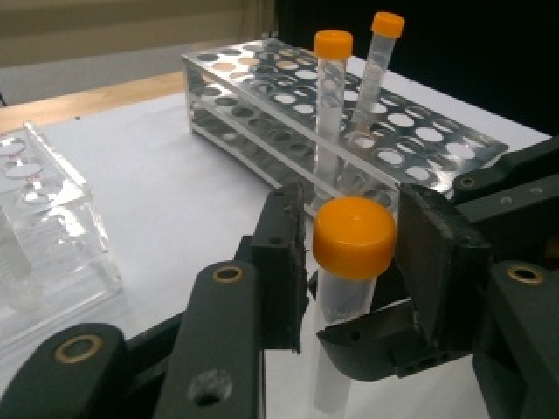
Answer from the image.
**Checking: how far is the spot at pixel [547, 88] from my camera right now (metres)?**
0.826

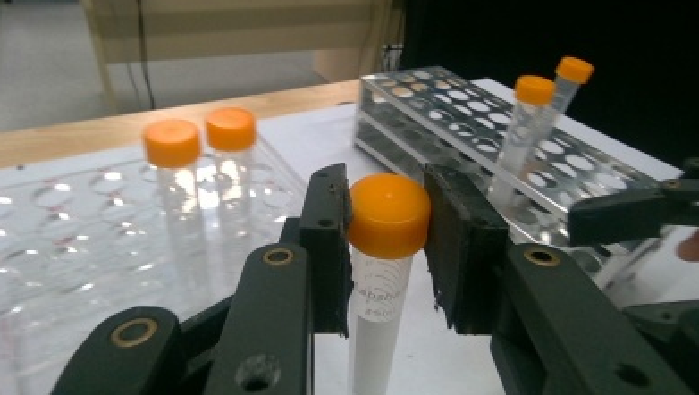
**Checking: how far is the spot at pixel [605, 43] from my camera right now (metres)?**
0.952

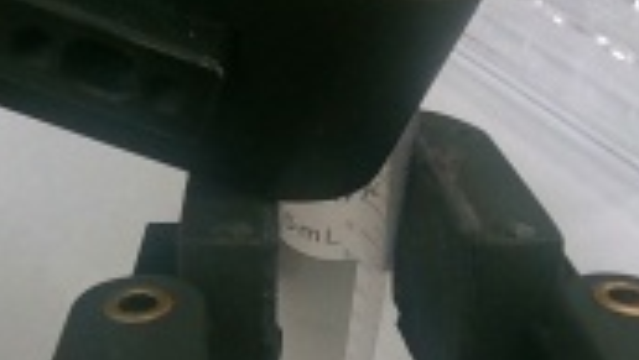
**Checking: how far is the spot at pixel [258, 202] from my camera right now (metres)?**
0.086

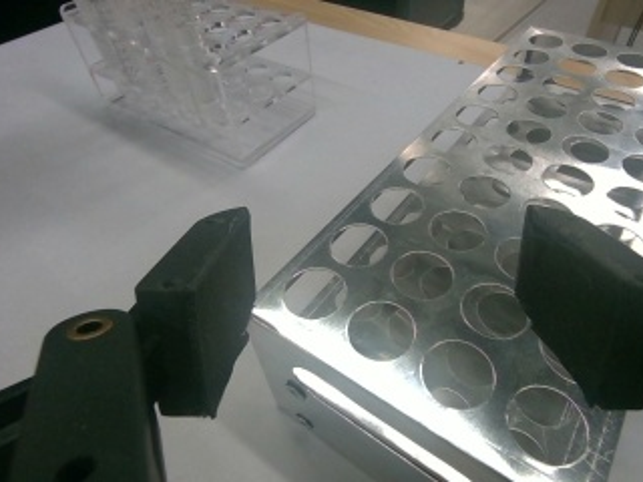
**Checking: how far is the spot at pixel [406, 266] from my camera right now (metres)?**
0.136

